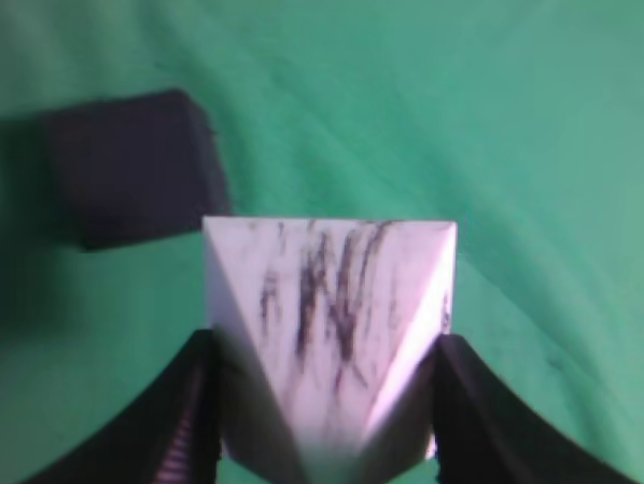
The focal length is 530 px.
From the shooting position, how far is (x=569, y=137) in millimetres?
297

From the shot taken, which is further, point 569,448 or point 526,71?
point 526,71

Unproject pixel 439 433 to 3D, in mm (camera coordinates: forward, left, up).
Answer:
(108, -24, -38)

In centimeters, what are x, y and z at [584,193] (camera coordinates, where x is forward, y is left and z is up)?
(29.9, -14.9, 2.8)

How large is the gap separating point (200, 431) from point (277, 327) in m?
0.022

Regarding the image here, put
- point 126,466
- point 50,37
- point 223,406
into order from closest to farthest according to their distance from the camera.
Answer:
point 126,466 < point 223,406 < point 50,37

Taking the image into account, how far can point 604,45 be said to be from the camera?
0.969ft

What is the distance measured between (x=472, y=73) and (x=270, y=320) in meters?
0.239

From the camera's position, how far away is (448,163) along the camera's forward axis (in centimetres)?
29.3

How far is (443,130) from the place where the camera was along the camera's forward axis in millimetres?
292

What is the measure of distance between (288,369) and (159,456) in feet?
0.091

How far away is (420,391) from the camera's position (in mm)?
107

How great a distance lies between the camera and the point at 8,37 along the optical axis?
0.928 ft

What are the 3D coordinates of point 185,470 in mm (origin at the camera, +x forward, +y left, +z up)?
(88, 22, -37)

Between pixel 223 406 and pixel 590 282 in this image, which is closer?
pixel 223 406

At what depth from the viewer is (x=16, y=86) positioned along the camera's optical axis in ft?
0.929

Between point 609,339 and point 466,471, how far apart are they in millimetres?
257

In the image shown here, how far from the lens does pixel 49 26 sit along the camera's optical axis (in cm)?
28.3

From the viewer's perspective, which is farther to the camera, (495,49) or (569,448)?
(495,49)

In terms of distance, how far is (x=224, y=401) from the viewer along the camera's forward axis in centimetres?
11.1

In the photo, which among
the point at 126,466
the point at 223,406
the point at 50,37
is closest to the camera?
the point at 126,466

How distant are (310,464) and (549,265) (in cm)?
24.5

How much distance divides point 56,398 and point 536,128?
30.1 centimetres
